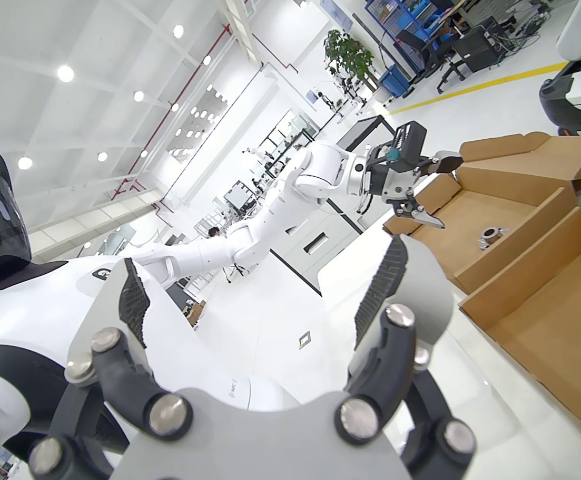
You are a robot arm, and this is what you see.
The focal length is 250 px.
Checking the surface at x=56, y=278 against the surface at x=297, y=260, the farther from the camera turns out to be the surface at x=297, y=260.
Along the camera's viewing axis, the surface at x=90, y=102 is 3.58 m out.
The depth at the surface at x=470, y=100 is 2.77 m.
The Euclidean distance from the surface at x=56, y=278 to the surface at x=343, y=0 measures 5.43 m.
As far as I can tell, the surface at x=127, y=39 is 3.42 m from the camera.
Between the surface at x=127, y=39 and the surface at x=297, y=260, the distance is 4.51 m.
Along the camera's viewing axis, the surface at x=343, y=0 is 3.96 m out.
